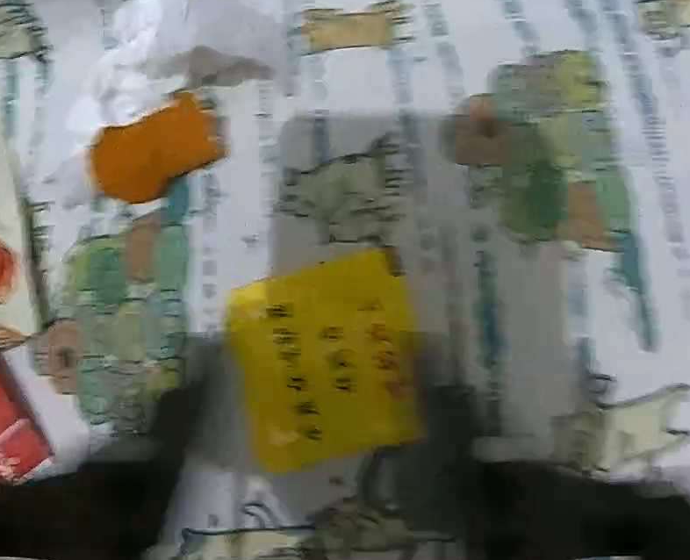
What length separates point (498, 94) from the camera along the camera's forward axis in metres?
0.178

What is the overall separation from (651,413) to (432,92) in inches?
5.31

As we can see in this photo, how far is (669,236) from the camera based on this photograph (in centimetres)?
16.5

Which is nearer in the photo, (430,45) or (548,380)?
(548,380)

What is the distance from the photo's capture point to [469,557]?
0.500ft

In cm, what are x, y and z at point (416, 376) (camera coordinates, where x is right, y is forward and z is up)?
(2.2, 16.4, -3.0)

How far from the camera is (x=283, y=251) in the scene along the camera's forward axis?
0.568ft

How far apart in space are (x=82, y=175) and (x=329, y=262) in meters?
0.098

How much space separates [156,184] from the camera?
172 millimetres

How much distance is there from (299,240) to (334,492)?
0.267ft

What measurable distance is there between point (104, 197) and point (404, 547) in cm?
15.6

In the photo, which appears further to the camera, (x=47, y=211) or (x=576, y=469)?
(x=47, y=211)

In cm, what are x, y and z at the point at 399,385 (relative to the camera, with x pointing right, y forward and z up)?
(1.7, 16.4, -3.3)

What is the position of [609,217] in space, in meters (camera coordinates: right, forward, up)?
(0.091, 0.168, 0.019)

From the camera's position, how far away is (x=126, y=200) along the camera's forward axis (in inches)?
6.83

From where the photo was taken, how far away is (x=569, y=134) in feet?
0.570

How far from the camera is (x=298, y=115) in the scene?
18.1 centimetres

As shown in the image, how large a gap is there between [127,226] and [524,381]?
0.466 ft

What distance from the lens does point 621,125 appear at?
0.566ft

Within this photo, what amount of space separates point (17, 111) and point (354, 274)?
0.156 meters
